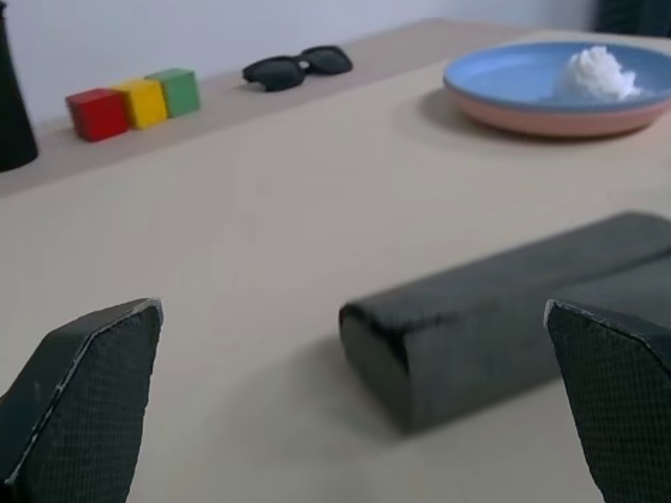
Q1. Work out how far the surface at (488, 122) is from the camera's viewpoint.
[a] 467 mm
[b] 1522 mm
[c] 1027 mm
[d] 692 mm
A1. a

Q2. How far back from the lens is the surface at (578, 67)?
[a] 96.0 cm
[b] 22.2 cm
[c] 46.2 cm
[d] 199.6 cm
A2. c

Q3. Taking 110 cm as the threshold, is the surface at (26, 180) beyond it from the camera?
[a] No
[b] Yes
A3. a

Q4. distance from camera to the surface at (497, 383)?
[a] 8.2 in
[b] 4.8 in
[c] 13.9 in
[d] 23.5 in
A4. a

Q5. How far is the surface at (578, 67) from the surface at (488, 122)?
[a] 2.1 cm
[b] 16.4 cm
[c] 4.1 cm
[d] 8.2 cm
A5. d

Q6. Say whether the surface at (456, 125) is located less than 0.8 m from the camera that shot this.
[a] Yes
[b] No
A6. a

